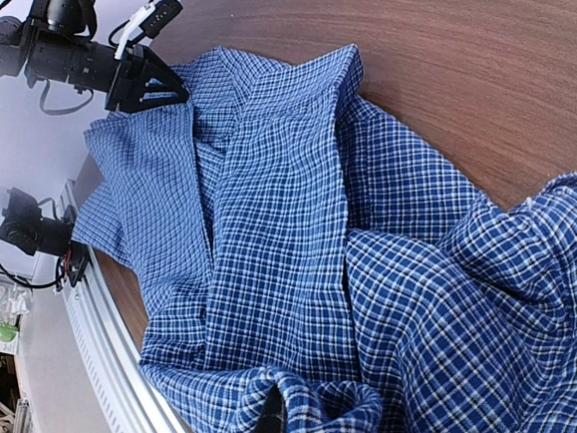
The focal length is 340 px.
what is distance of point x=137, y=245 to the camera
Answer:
12.5 inches, roughly.
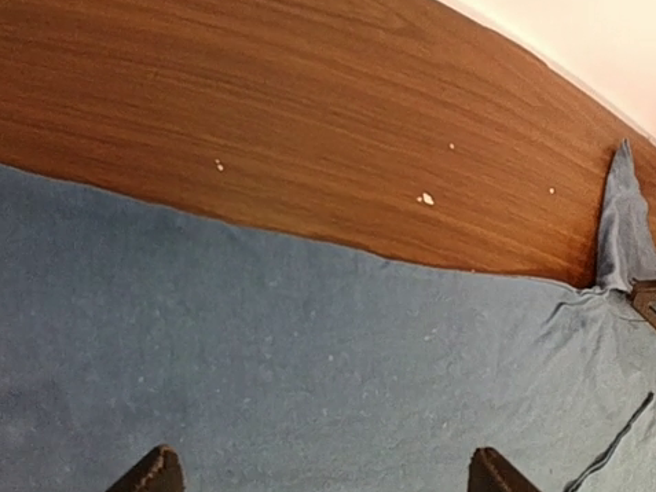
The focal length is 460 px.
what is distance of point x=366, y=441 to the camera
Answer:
8.9 inches, roughly.
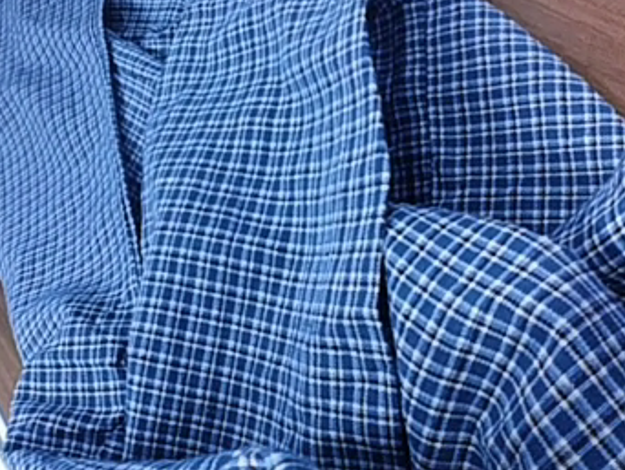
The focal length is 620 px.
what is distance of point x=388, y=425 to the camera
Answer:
6.1 inches, roughly.
